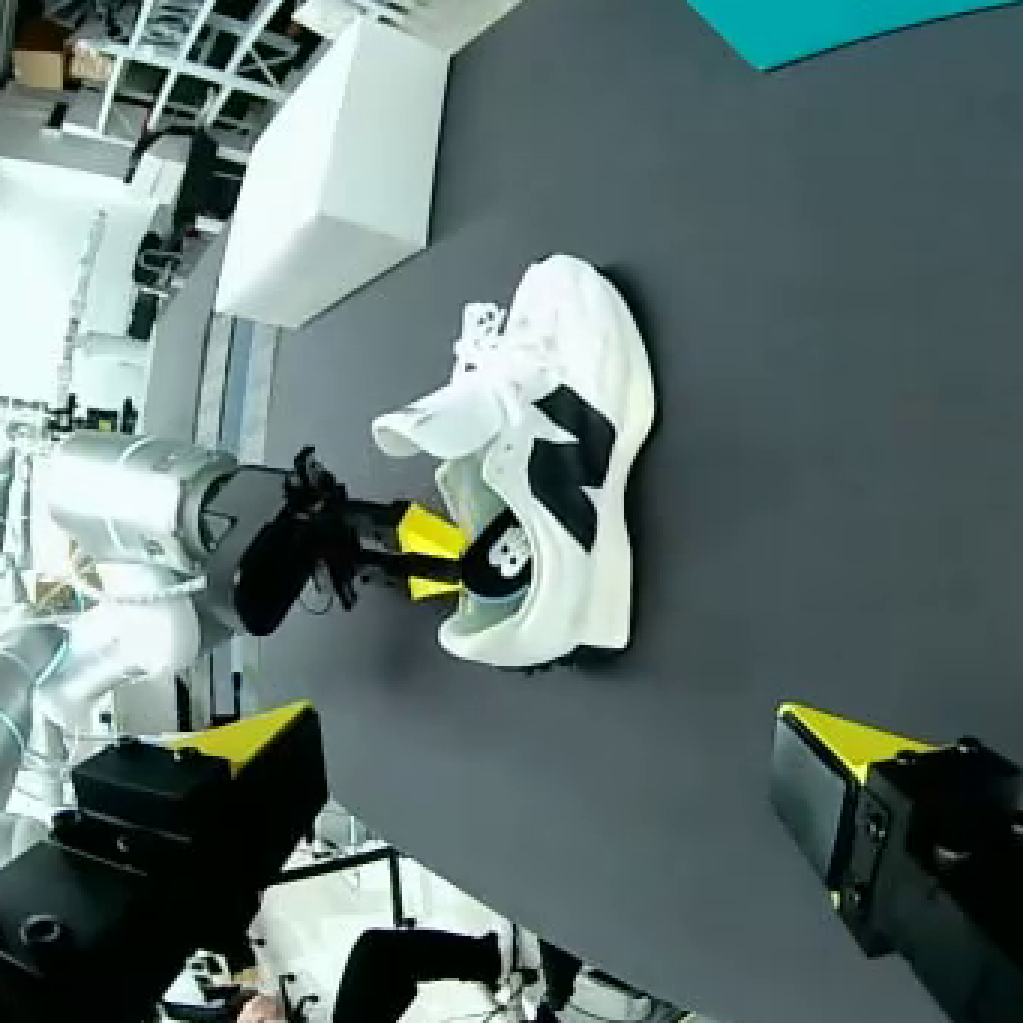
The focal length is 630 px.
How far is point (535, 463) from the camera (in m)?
0.384
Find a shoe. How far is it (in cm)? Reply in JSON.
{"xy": [538, 424], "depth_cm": 39.2}
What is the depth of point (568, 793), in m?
0.451
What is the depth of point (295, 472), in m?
0.396
